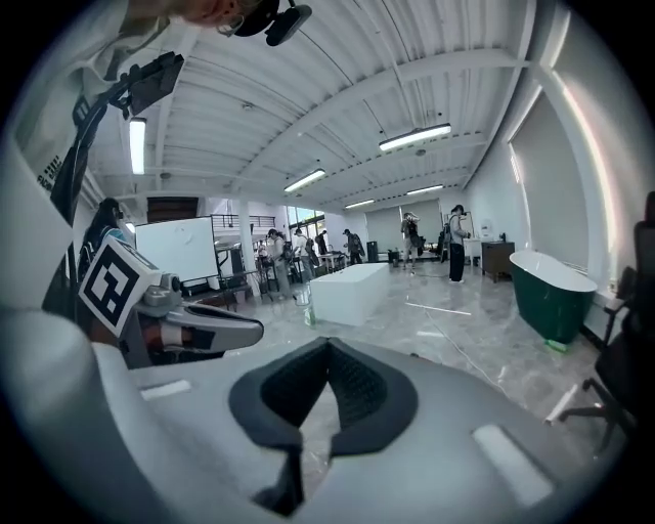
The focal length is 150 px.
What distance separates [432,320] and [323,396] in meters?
1.473

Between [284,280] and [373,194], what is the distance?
13.488 feet

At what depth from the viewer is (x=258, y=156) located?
95.34 inches

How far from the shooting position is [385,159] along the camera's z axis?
3014 mm

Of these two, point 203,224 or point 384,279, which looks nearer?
point 203,224

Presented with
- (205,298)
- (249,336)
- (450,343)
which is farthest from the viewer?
(205,298)

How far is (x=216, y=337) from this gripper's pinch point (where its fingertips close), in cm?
11.4

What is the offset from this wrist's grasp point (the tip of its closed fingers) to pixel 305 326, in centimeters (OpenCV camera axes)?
(-33.1, 82.0, 185.7)

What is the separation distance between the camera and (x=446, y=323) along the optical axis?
145.4cm

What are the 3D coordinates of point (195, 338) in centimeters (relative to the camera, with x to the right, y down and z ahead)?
(-13.1, 7.4, 11.3)

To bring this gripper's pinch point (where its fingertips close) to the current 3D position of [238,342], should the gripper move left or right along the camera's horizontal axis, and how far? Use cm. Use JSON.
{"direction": "left", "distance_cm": 9.5}

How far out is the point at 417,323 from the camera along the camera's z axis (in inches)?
63.59

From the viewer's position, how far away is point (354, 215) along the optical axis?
5160 millimetres

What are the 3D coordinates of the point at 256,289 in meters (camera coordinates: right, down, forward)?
(-1.951, 0.717, 3.795)

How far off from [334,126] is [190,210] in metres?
4.364

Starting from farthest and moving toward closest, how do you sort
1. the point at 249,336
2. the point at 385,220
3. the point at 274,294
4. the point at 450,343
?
the point at 385,220
the point at 274,294
the point at 450,343
the point at 249,336

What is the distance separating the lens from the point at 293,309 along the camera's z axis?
2654 mm

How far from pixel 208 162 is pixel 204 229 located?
149.7 cm

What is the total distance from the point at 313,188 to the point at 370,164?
1.796 m

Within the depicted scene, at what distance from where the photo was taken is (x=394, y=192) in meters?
4.820

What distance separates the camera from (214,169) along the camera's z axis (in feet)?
7.996

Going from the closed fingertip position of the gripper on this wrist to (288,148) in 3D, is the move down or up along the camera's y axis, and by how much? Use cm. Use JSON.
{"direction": "up", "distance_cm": 217.4}

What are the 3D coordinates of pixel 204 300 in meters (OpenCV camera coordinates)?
(-2.747, 0.838, 2.756)

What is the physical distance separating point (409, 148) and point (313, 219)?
3502 millimetres

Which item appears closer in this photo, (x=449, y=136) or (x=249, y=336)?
(x=249, y=336)

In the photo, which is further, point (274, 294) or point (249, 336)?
point (274, 294)

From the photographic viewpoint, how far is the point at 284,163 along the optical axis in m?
2.932
